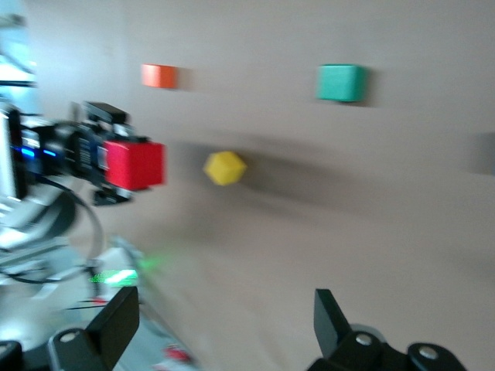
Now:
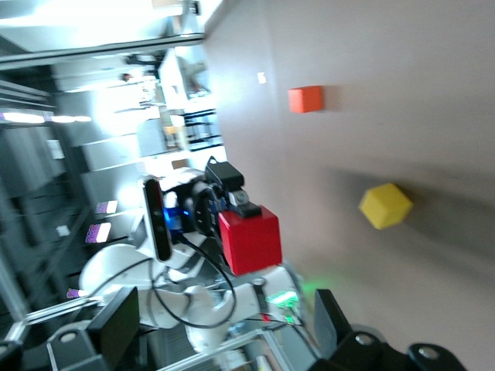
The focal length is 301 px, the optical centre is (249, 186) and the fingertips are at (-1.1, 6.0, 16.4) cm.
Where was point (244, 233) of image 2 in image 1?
[138, 154]
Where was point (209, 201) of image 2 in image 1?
[82, 139]
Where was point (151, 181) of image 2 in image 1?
[15, 112]
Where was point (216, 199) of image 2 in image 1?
[93, 135]
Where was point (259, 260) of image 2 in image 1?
[147, 179]
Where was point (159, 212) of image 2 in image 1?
[19, 149]
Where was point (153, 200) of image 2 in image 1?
[14, 133]
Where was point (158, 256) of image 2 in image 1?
[15, 194]
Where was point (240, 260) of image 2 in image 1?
[134, 176]
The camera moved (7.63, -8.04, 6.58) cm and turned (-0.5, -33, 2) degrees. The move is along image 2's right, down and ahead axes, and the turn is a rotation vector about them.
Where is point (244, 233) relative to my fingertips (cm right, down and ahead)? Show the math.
Match in image 1: (138, 154)
Lens distortion: small
Without the rotation = (138, 154) rotated by (0.5, 33, -2) degrees = (316, 153)
Shift in y = 153 - 233 = -80 px
Pixels from centre = 153 - 186 = -33 px
Depth = (focal length × move down - pixels from centre × move ahead) / shift = (301 × (-8.04) - (-33) × 6.58) / (-80) = (-2420.04 - (-217.14)) / (-80) = -2202.9 / (-80) = 27.5 cm
Right of the camera = (x - centre x) × depth / focal length = (244 - 249) × 27.5 / 301 = -0.5 cm
Down from the camera = (y - centre y) × depth / focal length = (233 - 186) × 27.5 / 301 = 4.3 cm
Offset = (right, down, depth) - fingertips = (-0.5, 4.3, 27.5) - (-1.1, 6.0, 16.4) = (0.6, -1.7, 11.1) cm
If I closed now, would that point be between the fingertips? no
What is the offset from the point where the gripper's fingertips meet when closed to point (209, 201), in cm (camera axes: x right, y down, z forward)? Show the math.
Match in image 1: (82, 139)
Lens distortion: small
Without the rotation = (82, 139) rotated by (0.5, 33, -2) degrees = (268, 145)
Shift in x = 268 - 209 = 59 px
Pixels from centre = 268 - 249 = 19 px
Depth = (focal length × move right - pixels from centre × move ahead) / shift = (301 × 7.63 - 19 × 6.58) / 59 = (2296.63 - 125.02) / 59 = 2171.61 / 59 = 36.8 cm
Right of the camera = (x - centre x) × depth / focal length = (209 - 249) × 36.8 / 301 = -4.9 cm
Down from the camera = (y - centre y) × depth / focal length = (201 - 186) × 36.8 / 301 = 1.8 cm
Offset = (right, down, depth) - fingertips = (-4.9, 1.8, 36.8) - (-1.1, 6.0, 16.4) = (-3.8, -4.2, 20.4) cm
If I closed now, would that point be between the fingertips? no
